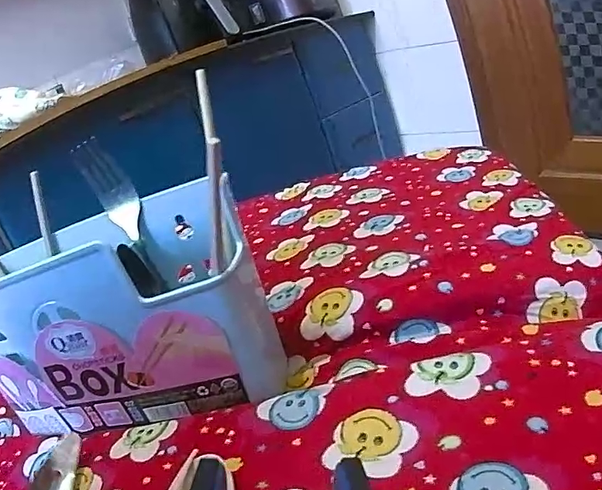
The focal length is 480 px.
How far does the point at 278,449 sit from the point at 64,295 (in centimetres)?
12.9

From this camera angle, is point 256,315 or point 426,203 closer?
point 256,315

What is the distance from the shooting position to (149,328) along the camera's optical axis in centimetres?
22.1

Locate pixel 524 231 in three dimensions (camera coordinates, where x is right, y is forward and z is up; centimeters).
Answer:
(14.9, 29.4, 1.5)

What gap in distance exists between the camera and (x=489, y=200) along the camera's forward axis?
363 millimetres

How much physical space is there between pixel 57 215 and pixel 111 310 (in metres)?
0.63

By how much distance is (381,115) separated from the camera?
4.907ft

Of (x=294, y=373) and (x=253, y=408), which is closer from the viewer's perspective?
(x=253, y=408)

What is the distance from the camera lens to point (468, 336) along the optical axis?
24.0 cm

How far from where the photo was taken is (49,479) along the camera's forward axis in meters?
0.21

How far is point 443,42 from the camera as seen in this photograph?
1.33 meters

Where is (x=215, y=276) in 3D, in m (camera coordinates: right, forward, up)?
(-0.039, 0.217, -0.014)

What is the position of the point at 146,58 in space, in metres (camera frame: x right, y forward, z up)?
(-0.425, 1.249, 0.556)

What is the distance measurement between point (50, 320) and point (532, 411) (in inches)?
9.20

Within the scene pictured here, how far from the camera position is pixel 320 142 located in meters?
1.28

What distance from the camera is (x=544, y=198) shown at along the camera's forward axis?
34.6 cm

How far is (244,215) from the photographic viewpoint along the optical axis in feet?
1.65

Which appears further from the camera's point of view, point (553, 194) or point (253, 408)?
point (553, 194)

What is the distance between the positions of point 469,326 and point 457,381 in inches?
2.79

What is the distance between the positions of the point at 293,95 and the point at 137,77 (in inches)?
18.35

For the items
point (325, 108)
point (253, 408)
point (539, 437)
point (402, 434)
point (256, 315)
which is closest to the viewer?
point (539, 437)

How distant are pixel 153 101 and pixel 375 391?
32.70 inches

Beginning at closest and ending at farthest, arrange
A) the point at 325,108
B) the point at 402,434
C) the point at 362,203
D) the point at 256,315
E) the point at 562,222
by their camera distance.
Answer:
the point at 402,434 → the point at 256,315 → the point at 562,222 → the point at 362,203 → the point at 325,108
